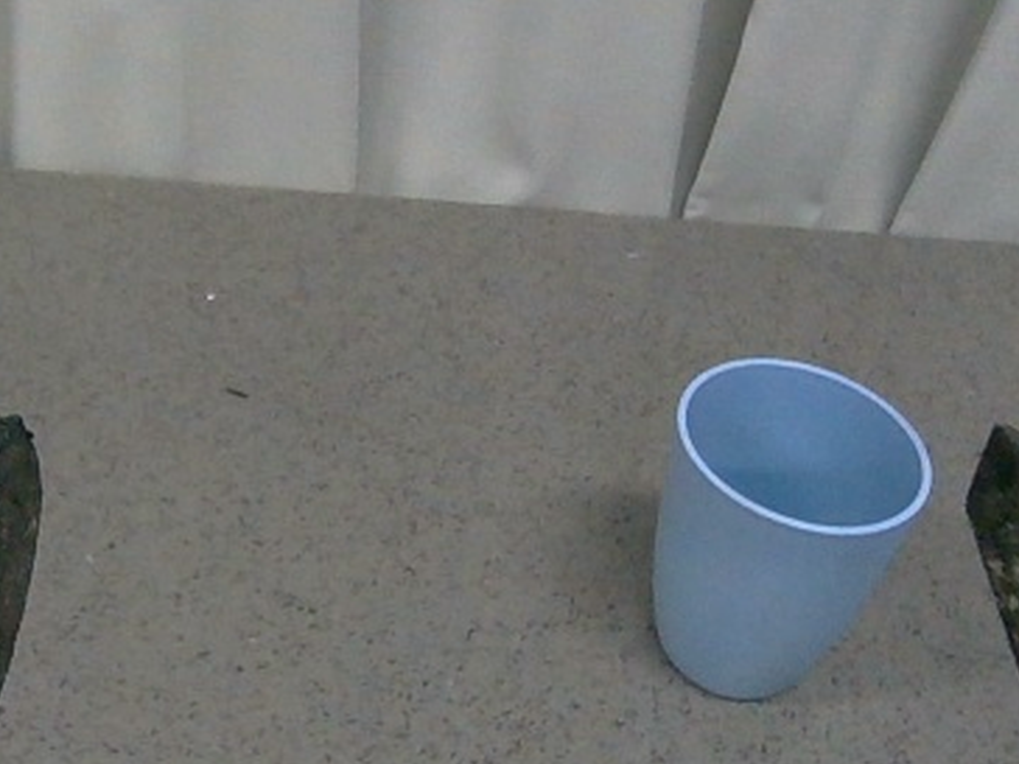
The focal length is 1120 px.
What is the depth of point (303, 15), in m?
0.602
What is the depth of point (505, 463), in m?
0.484
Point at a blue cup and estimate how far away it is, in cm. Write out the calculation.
Pixel: (796, 491)
Edge pixels: (758, 697), (820, 367)
Size in the image = sqrt((820 - 758)^2 + (697 - 367)^2) = 336 px
True size: about 11.6 cm
Depth = focal length * true size / size in the image = 1120 * 11.6 / 336 = 38.7 cm
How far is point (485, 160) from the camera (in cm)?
65.4
